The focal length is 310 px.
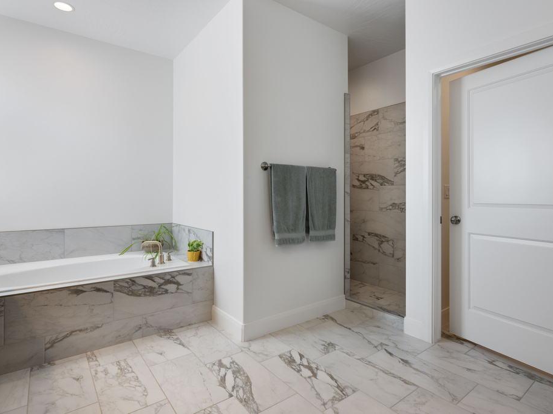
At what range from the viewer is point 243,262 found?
2.24 metres

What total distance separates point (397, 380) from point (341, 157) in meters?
1.81

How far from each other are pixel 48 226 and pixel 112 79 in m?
1.51

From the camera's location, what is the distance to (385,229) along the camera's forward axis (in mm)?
3324

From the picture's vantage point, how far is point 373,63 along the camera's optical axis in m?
3.46

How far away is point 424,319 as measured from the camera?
2.15 m

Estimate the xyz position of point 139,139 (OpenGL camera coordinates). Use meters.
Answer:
(-1.41, 0.70, -3.28)

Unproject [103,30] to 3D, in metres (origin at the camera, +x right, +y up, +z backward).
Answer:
(-1.54, 1.58, -2.85)

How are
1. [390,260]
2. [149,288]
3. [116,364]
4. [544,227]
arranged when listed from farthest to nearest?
[390,260] → [149,288] → [116,364] → [544,227]

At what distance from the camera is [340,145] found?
2813 mm

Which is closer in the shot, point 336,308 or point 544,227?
point 544,227

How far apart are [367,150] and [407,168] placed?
130 cm

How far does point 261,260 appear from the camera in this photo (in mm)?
2339

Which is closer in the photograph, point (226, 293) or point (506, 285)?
point (506, 285)

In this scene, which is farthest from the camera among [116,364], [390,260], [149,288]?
[390,260]

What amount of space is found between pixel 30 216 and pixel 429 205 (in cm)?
326

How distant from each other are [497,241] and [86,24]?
11.8ft

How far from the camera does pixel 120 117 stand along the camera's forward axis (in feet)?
10.4

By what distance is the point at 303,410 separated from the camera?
4.96 ft

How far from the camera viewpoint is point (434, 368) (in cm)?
181

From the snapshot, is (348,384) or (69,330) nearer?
(348,384)

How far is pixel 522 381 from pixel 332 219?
62.7 inches

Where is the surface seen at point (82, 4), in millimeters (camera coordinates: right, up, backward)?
(-1477, 1546, -2442)
